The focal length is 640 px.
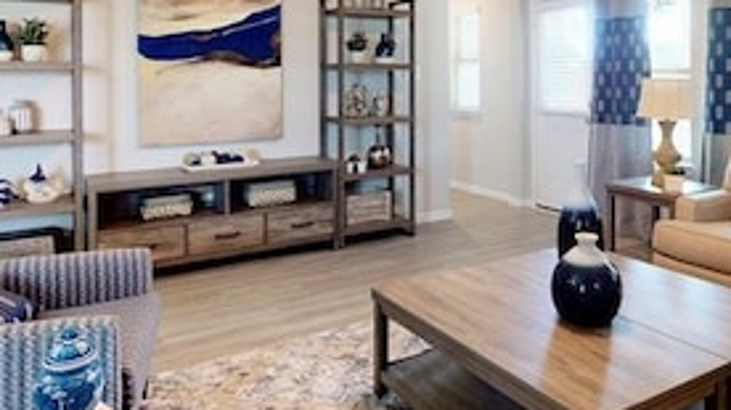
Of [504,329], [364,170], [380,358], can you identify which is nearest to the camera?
[504,329]

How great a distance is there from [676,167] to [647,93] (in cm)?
53

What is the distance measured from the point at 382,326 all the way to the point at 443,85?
3.50 metres

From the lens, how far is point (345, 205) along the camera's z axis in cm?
497

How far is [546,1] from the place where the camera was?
5753mm

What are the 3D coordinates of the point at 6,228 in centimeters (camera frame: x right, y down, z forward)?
(-219, 11, 439)

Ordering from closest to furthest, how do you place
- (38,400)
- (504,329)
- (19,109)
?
(38,400), (504,329), (19,109)

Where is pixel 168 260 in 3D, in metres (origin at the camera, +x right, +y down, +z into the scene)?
(-1.22, 0.32, 4.38)

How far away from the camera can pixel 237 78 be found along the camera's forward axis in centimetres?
482

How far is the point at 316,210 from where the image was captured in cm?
484

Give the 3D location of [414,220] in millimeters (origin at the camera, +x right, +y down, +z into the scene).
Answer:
(440, 105, 5292)

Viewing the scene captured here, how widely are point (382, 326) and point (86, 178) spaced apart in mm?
2644

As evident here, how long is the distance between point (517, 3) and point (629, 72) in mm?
1624

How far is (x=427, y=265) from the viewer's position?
441 cm

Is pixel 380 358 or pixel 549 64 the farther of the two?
pixel 549 64

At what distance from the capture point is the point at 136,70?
455 centimetres

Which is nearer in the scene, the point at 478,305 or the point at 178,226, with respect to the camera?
the point at 478,305

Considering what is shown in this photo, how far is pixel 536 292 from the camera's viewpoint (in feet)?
7.92

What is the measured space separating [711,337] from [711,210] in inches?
70.0

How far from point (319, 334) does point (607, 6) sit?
142 inches

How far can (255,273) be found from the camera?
441 cm

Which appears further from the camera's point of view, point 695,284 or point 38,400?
point 695,284

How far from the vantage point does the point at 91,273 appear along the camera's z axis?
8.46ft
